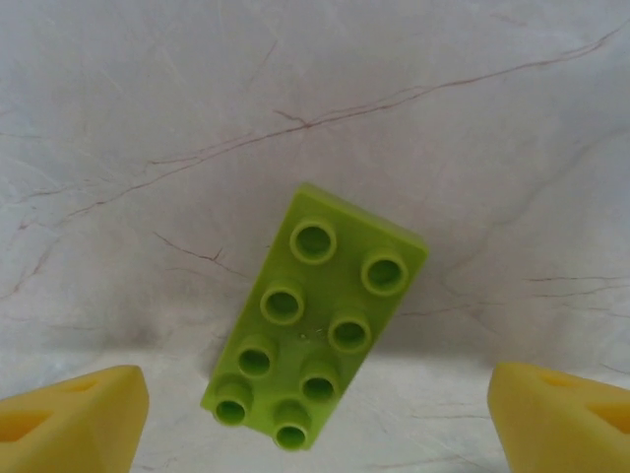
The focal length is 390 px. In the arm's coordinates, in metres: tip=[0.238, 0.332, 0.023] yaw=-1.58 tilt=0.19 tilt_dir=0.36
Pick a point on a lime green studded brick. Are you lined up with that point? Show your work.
Lime green studded brick: pixel (340, 268)
Spot straight below the gripper: (316, 383)
Offset right in the picture ≈ 0.006 m
Offset up in the picture ≈ 0.029 m
Picture right, in the arm's axes = (cos(yaw), sin(yaw)) = (cos(-1.58), sin(-1.58)) = (-0.009, -1.000)
Picture up, in the arm's axes = (-sin(yaw), cos(yaw)) = (1.000, -0.009)
Move = offset right × picture right + offset up × picture up = 0.006 × (-0.009, -1.000) + 0.029 × (1.000, -0.009) = (0.029, -0.006) m
New position = tip + move = (0.238, 0.332) + (0.029, -0.006) = (0.267, 0.326) m
Length of the move = √(0.029² + (-0.006)²) = 0.030 m
Lined up (within 0.02 m)? 0.030 ≥ 0.02, so no
